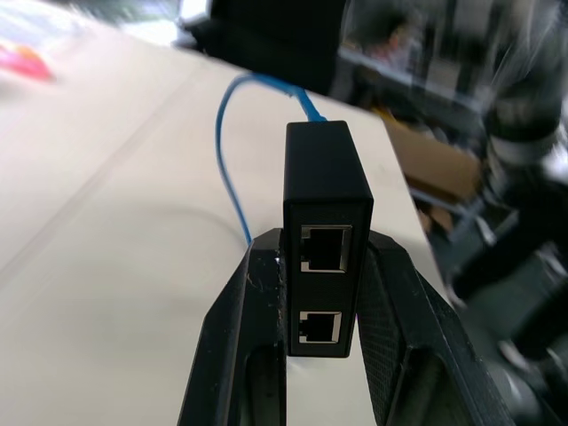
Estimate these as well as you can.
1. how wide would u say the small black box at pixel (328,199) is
approx. 0.019 m
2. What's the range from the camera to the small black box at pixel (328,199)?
approx. 0.076 m
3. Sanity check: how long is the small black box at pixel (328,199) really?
approx. 0.069 m
